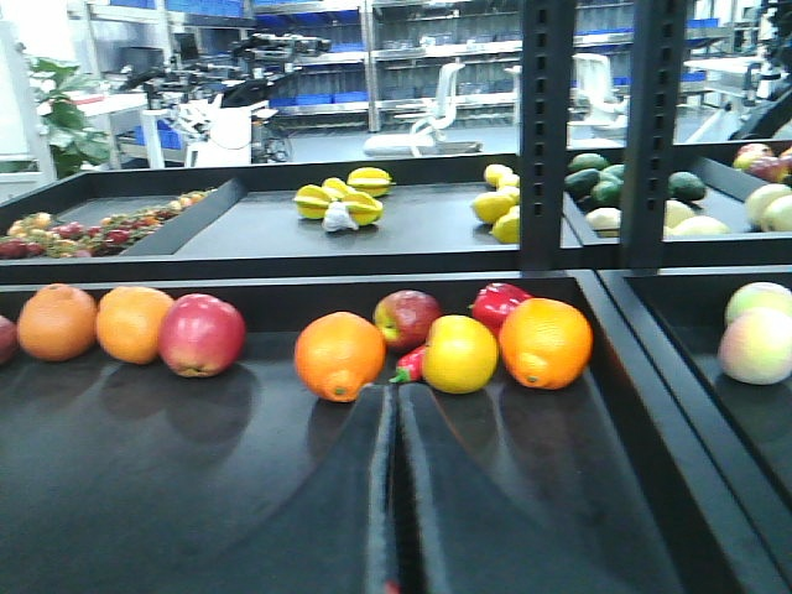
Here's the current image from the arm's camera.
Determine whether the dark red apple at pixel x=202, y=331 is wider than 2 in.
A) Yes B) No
A
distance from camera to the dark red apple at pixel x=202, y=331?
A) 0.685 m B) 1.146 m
A
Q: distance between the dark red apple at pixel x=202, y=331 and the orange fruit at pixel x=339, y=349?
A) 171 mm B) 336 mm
A
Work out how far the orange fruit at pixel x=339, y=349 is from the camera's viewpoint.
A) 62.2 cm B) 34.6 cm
A
